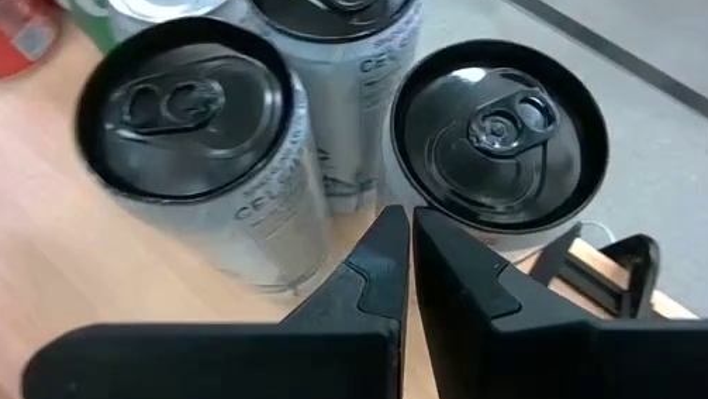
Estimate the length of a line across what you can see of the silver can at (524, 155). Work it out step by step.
Actual size ≈ 6.0 cm
Edges: (394, 98), (597, 188)
Apparent size = √((597 − 394)² + (188 − 98)²) = 222 px
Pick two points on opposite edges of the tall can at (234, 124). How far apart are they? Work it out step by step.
Actual size ≈ 5.2 cm
Edges: (166, 231), (279, 55)
Apparent size = √((279 − 166)² + (231 − 55)²) = 209 px
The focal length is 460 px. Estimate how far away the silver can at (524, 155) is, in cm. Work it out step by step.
Depth = focal length × actual size ÷ apparent size = 460 × 6.0 ÷ 222 = 12.4 cm
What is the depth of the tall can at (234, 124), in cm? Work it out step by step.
Depth = focal length × actual size ÷ apparent size = 460 × 5.2 ÷ 209 = 11.4 cm
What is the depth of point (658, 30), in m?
1.562
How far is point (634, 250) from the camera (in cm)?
38.6
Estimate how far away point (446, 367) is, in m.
0.079
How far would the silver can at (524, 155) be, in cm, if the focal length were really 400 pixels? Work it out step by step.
Depth = focal length × actual size ÷ apparent size = 400 × 6.0 ÷ 222 = 10.8 cm
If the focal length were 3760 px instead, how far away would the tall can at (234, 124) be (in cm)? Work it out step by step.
Depth = focal length × actual size ÷ apparent size = 3760 × 5.2 ÷ 209 = 93.6 cm
